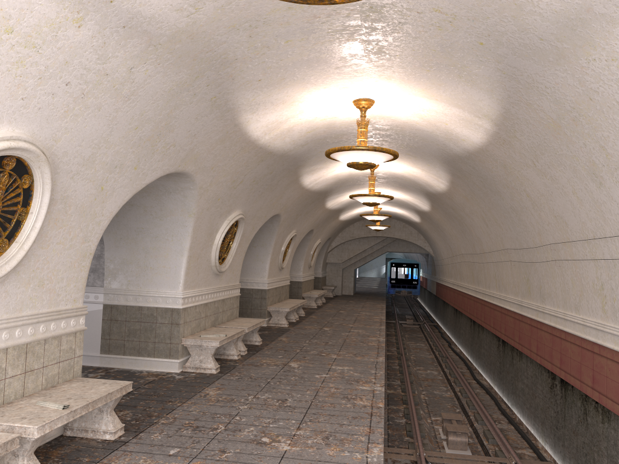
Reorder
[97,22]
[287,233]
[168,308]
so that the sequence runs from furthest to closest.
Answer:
[287,233], [168,308], [97,22]

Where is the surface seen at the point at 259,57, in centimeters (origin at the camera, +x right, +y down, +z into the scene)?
(-51, -176, 538)

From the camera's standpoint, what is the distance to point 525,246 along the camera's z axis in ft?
29.5

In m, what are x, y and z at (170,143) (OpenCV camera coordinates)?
(-1.55, -0.99, 5.98)

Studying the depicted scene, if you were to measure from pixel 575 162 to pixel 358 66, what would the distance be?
2.54 meters

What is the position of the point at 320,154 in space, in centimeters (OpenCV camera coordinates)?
(20, -148, 1028)

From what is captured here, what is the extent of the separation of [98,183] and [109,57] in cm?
150

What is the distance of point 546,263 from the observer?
8.09 metres

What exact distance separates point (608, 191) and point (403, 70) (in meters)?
2.47

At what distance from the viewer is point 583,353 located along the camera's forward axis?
22.1 ft

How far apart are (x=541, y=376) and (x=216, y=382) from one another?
5.28 meters

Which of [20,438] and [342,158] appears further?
[342,158]

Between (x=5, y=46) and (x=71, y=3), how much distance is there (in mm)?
494

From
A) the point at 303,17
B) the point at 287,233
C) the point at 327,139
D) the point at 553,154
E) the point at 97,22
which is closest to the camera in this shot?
the point at 97,22

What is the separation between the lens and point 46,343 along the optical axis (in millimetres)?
4983

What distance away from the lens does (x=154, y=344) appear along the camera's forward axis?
27.2 ft

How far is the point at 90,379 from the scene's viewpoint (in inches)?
213

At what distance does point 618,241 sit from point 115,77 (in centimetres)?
503

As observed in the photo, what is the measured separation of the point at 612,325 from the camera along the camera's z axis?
19.2ft

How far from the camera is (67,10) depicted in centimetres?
348

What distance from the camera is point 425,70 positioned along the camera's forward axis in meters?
5.89

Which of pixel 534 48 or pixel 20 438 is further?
pixel 534 48

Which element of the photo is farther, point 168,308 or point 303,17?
point 168,308
